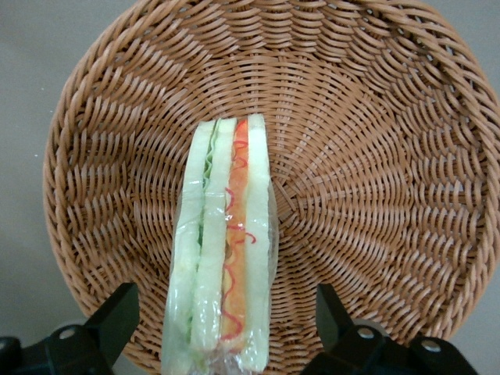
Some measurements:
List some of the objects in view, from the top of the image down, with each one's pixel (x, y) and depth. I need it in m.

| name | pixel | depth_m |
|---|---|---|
| brown wicker basket | [383, 132] | 0.217 |
| wrapped sandwich | [217, 312] | 0.137 |

